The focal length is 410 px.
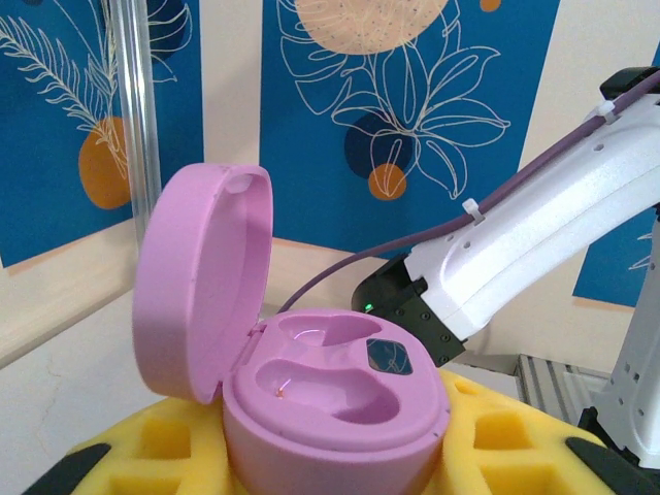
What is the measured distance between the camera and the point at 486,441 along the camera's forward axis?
3.06 inches

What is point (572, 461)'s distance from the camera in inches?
2.45

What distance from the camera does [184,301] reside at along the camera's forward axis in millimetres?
64

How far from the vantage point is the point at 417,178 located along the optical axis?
2.105 feet

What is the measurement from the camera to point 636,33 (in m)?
0.504

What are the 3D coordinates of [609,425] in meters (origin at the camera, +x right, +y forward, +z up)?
(0.236, 0.339, -0.151)

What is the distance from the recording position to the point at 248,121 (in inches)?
27.24

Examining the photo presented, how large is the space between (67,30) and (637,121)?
71.1cm

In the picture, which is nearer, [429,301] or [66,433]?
[429,301]

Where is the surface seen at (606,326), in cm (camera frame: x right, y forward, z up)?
(43.4, 63.1, -12.5)

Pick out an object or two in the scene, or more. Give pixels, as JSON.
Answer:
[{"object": "open pink charging case", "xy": [330, 397]}]

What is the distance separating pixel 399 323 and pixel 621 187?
0.502 ft

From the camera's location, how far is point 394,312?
25.9 centimetres

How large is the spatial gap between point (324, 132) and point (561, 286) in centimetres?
44.8

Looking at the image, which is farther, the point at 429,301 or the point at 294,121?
the point at 294,121

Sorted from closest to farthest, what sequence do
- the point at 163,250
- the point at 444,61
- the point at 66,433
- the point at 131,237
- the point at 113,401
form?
the point at 163,250 < the point at 66,433 < the point at 113,401 < the point at 444,61 < the point at 131,237

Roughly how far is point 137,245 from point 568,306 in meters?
0.794

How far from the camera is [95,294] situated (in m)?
0.731
